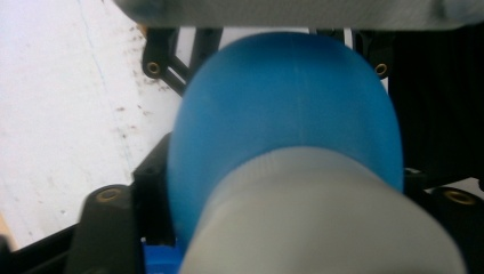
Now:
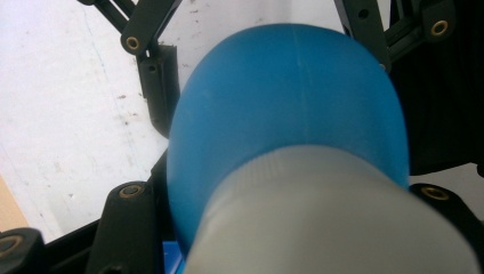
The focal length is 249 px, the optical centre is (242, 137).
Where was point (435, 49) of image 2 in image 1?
[431, 64]
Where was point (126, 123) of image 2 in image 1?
[123, 136]
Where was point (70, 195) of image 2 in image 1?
[62, 212]
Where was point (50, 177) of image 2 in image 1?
[42, 192]
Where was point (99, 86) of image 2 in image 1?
[98, 98]
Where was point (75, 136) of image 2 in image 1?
[71, 149]
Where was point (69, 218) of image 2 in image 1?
hidden
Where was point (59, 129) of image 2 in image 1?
[55, 142]
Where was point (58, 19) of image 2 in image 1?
[59, 32]
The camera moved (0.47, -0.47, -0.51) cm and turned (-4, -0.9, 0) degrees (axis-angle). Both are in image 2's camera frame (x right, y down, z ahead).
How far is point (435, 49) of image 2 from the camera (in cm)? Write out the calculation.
In image 1: (431, 64)
Lens distortion: small
Corrected for the turn = (431, 64) rotated by (4, 0.9, 0) degrees = (442, 44)
Shift in x = 442 - 435 = 7 px, too small to triangulate
Estimated depth ≈ 32.7 cm
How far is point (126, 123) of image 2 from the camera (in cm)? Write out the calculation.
In image 1: (123, 136)
Lens distortion: small
Corrected for the turn = (123, 136) rotated by (4, 0.9, 0) degrees = (127, 119)
Shift in y = 119 - 123 = -4 px, too small to triangulate
Estimated depth ≈ 29.8 cm
